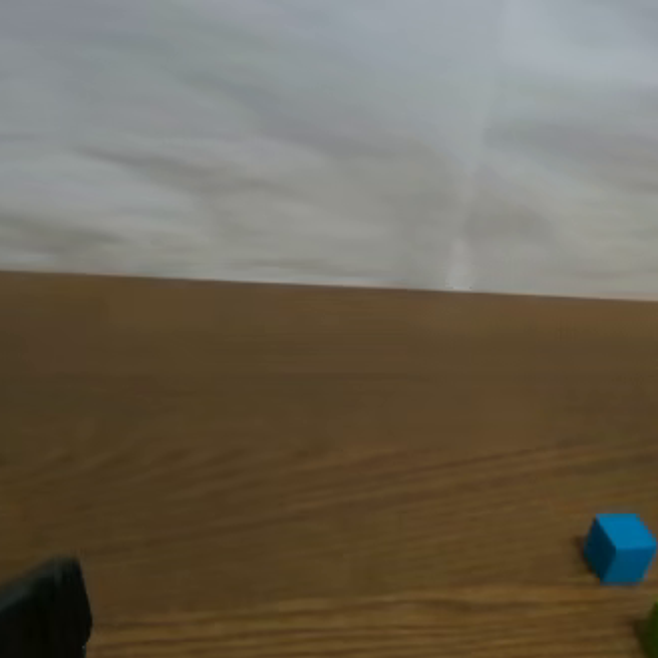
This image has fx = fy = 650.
The blue cube at column 620, row 546 is roughly 0.039 m across.
